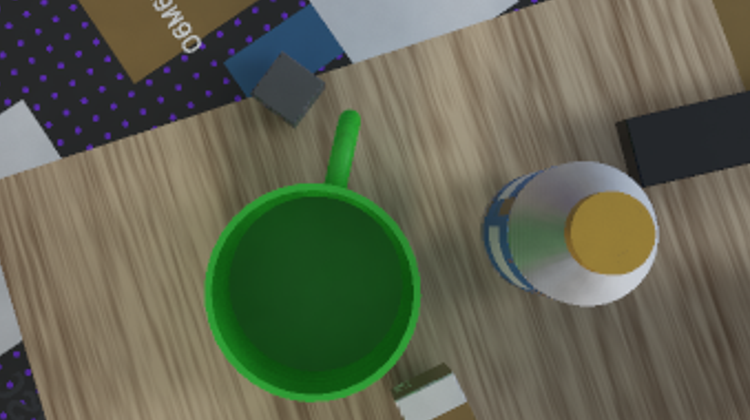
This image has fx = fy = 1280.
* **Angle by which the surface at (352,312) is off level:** 0°
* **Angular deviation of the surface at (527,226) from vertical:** 25°
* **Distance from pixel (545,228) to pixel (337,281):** 157 millimetres
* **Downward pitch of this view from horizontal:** 88°
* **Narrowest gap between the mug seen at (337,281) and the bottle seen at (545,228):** 38 millimetres
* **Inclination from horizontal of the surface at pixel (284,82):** 0°
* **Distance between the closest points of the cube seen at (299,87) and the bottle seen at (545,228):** 97 millimetres
